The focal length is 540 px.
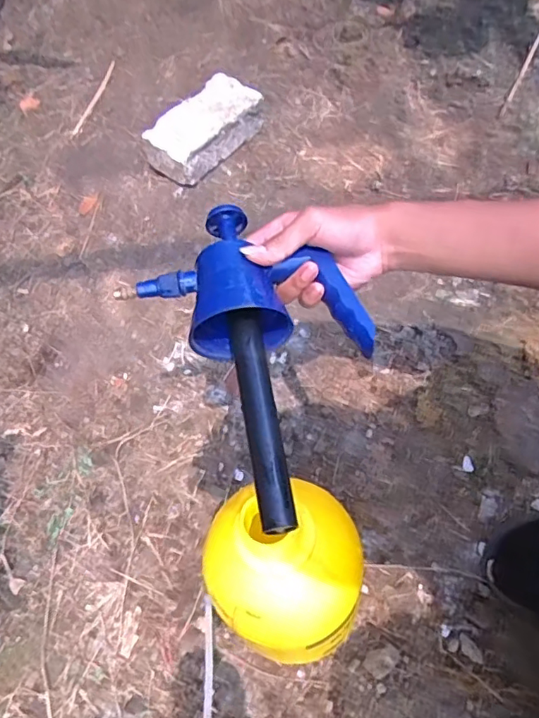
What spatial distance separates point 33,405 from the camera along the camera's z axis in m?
0.71

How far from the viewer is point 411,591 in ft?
1.81

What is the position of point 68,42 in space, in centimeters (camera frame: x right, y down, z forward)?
(-43.0, -67.6, 115.8)

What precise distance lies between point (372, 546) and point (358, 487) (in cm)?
6.8

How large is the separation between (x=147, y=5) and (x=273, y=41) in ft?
1.14

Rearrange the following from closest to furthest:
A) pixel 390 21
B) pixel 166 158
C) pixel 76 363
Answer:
1. pixel 76 363
2. pixel 166 158
3. pixel 390 21

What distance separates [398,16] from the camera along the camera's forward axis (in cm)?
110.9

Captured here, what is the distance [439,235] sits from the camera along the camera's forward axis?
395 mm

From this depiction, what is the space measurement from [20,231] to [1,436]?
0.35 metres

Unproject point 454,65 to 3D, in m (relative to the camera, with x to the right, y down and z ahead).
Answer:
(0.345, -0.547, 1.009)

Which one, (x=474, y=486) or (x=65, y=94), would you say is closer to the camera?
(x=474, y=486)

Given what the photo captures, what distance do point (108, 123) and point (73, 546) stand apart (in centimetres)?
77.1

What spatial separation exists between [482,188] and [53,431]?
2.298 feet

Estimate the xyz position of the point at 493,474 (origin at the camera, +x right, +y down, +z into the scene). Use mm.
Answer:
(241, 124, 584)

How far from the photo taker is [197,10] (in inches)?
46.51

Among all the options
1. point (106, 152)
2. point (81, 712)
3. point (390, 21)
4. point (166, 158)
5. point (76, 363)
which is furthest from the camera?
point (390, 21)

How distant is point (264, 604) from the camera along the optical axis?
1.270ft

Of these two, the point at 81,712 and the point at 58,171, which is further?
the point at 58,171

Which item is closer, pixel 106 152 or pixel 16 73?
pixel 106 152

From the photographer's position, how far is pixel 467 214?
1.277 feet

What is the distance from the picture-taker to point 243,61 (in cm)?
108.2

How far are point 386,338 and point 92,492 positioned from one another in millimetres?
413

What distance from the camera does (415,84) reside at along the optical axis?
0.99 metres
